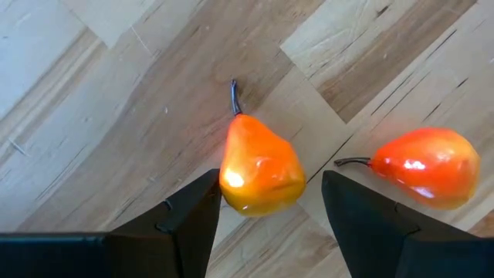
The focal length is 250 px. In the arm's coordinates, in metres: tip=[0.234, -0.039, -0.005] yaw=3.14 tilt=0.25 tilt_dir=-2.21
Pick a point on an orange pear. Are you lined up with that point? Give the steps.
Orange pear: at (258, 167)
Spot straight below the gripper: (271, 184)
Gap right in the picture ~ -0.010 m
Gap up in the picture ~ 0.014 m
Picture right, in the arm's axes = (cos(yaw), sin(yaw)) = (cos(3.14), sin(3.14)) = (-1.000, 0.002)
Picture up, in the arm's axes = (-sin(yaw), cos(yaw)) = (-0.002, -1.000)
Move = gap right * picture right + gap up * picture up = -0.010 * (-1.000, 0.002) + 0.014 * (-0.002, -1.000) = (0.010, -0.014) m
New position = tip + move = (0.234, -0.039) + (0.010, -0.014) = (0.244, -0.053) m
Length of the move = sqrt(0.010**2 + (-0.014)**2) = 0.017 m
Lined up (within 0.02 m)? 0.017 < 0.02, so yes
